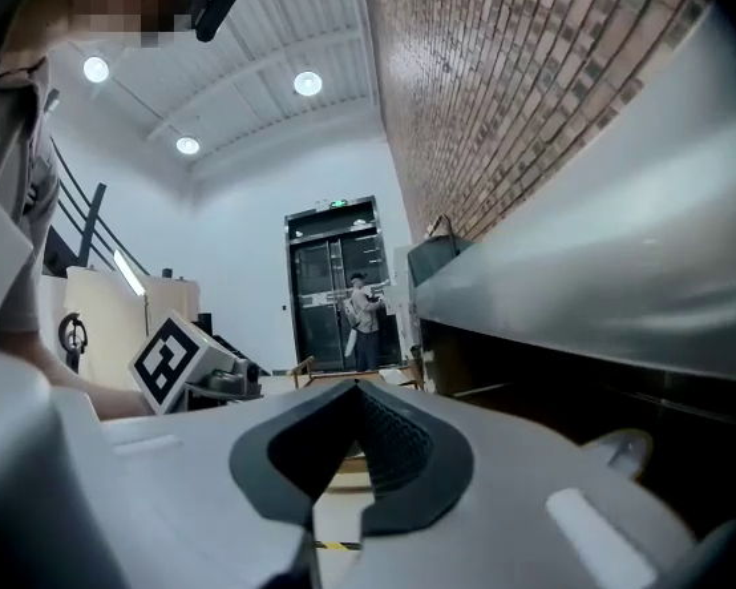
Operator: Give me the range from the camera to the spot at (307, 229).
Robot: 382.8 cm
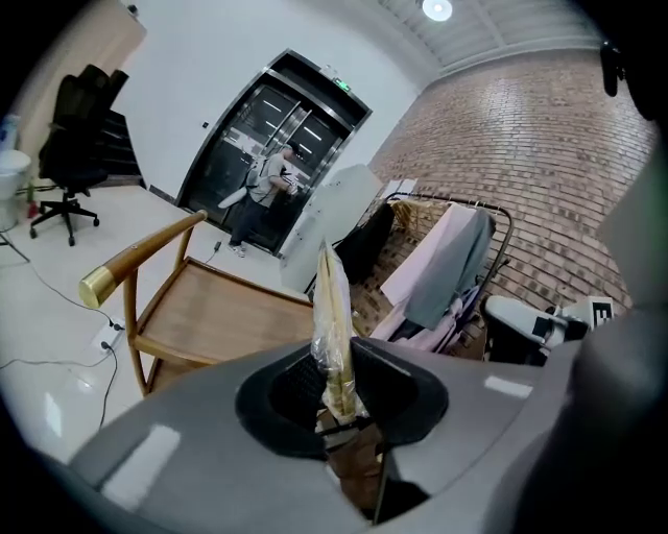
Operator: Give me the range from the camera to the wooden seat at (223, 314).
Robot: 29.6 cm
